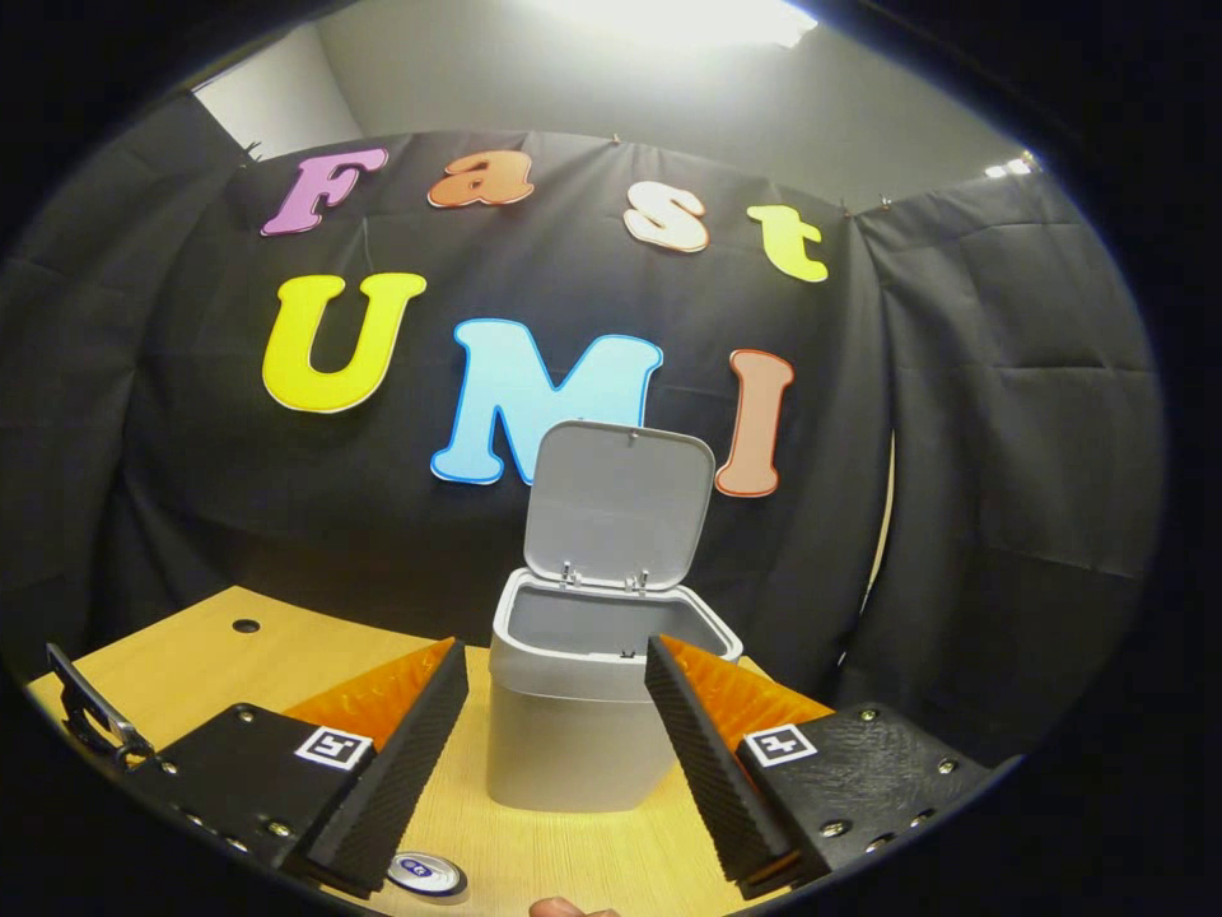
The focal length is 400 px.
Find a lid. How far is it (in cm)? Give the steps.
Location: (623, 475)
Opposite edges: (531, 495), (702, 517)
Apparent size = sqrt((702 - 531)^2 + (517 - 495)^2) = 172 px
Real size: about 19.1 cm
Depth = focal length * real size / apparent size = 400 * 19.1 / 172 = 44.4 cm
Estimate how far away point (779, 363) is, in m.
0.668
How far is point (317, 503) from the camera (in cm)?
61.9
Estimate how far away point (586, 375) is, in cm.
62.8
